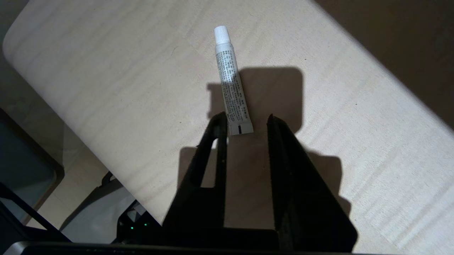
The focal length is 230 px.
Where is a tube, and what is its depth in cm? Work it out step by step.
Location: (232, 81)
Endpoints: (224, 26), (241, 134)
Size in pixels = sqrt((241 - 224)^2 + (134 - 26)^2) = 109 px
Actual size ≈ 7.6 cm
Distance = focal length * actual size / size in pixels = 230 * 7.6 / 109 = 16.0 cm
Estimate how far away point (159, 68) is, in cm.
16.8
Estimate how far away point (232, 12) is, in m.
0.158
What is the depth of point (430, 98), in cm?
14.5
